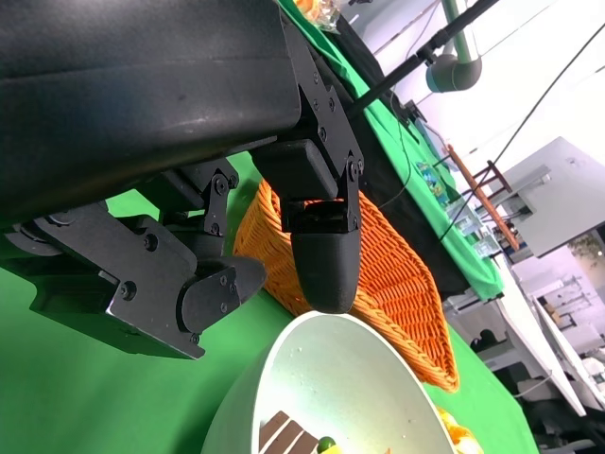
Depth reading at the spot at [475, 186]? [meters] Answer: 1.088 m
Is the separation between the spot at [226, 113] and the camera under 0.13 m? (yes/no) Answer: yes
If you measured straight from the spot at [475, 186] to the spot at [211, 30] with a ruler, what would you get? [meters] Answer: 1.143 m
